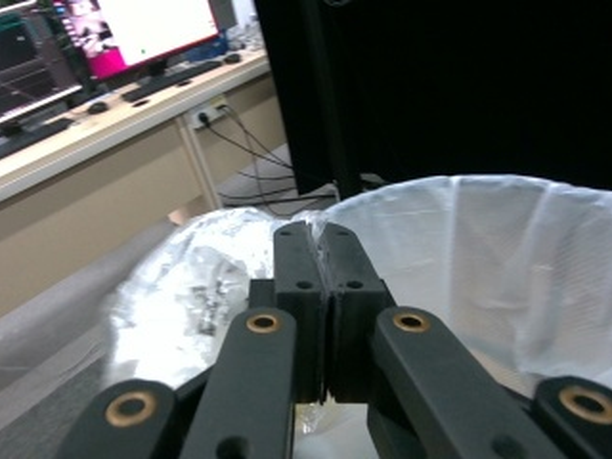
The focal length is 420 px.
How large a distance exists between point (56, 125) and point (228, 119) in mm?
654

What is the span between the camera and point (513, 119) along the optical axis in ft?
3.910

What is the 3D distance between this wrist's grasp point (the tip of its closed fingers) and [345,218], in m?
0.193

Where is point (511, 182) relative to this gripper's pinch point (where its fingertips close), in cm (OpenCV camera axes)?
(13.2, -3.7, 16.8)

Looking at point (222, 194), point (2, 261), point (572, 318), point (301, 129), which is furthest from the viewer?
point (222, 194)

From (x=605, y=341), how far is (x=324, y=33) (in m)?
1.317

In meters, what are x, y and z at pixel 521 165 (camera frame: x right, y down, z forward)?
(0.622, -0.186, 1.243)

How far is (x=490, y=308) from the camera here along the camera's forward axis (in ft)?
1.093

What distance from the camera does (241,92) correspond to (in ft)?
5.413

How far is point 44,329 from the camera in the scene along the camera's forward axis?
1.714 m

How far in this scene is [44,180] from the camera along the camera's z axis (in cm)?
126.3

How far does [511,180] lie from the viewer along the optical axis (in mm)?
283

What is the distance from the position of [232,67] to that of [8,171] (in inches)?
35.67

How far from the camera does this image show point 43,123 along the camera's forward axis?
1.565 meters

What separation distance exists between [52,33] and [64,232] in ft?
2.580

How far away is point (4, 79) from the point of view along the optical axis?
4.725ft

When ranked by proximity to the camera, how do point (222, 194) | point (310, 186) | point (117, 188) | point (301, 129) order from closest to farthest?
1. point (117, 188)
2. point (301, 129)
3. point (310, 186)
4. point (222, 194)

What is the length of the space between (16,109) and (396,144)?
4.731 ft

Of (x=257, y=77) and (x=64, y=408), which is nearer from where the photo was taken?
(x=64, y=408)

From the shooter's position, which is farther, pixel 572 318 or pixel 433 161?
pixel 433 161

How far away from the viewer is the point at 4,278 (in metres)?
1.269

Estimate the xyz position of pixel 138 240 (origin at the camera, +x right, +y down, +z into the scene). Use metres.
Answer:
(-0.901, 0.057, 2.164)

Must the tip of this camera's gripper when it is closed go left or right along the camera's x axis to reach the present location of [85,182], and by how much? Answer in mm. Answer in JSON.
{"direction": "left", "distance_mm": 755}

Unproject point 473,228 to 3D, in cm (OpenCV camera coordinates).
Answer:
(11.8, -0.1, 30.3)

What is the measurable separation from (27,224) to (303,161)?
102.7 cm

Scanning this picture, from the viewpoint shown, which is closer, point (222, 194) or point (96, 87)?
point (96, 87)

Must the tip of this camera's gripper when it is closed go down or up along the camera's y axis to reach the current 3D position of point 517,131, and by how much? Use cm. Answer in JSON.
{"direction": "up", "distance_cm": 28.3}
